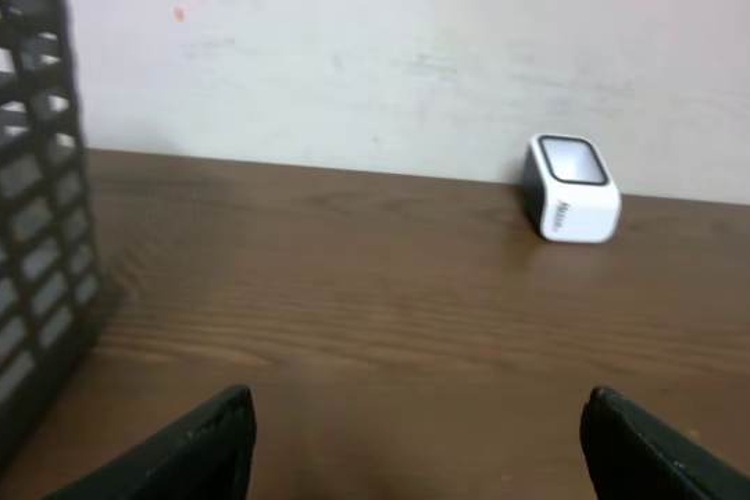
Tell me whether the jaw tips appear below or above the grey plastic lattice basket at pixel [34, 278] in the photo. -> In the photo, the jaw tips are below the grey plastic lattice basket at pixel [34, 278].
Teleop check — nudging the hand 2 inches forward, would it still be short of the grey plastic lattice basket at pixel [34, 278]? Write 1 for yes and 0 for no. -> 1
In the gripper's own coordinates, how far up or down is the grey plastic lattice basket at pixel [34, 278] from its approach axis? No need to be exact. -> You'd move 4 centimetres down.
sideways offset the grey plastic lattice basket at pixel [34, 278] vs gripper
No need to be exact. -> Roughly 19 centimetres left.
